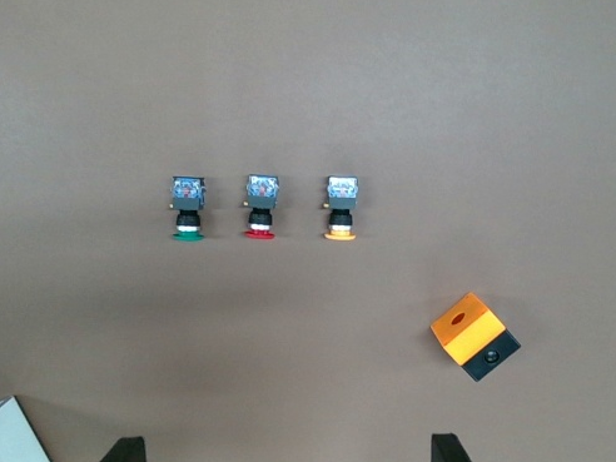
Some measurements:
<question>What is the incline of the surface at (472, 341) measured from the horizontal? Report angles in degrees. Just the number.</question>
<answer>6</answer>
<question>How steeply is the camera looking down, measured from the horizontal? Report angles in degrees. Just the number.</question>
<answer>80</answer>
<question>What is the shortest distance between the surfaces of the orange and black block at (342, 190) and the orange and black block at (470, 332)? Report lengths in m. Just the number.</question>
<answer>0.154</answer>
